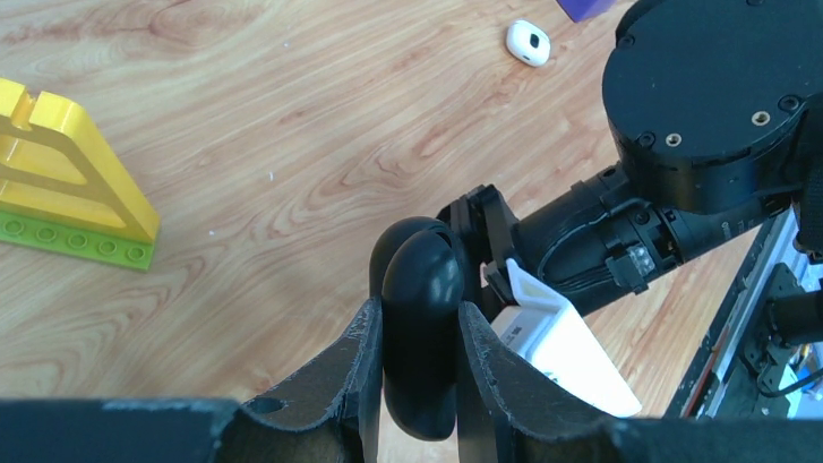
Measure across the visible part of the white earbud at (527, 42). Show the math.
Actual size ≈ 5.3 cm
Opposite edges: (508, 32), (549, 53)
Apparent size = √((549 - 508)² + (53 - 32)²) = 46 px
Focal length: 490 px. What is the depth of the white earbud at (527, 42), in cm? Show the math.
Depth = focal length · actual size / apparent size = 490 · 5.3 / 46 = 56.5 cm
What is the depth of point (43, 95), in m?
0.197
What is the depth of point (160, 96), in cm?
35.5
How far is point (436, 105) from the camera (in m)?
0.477
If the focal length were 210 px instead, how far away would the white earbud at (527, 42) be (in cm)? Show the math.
Depth = focal length · actual size / apparent size = 210 · 5.3 / 46 = 24.2 cm
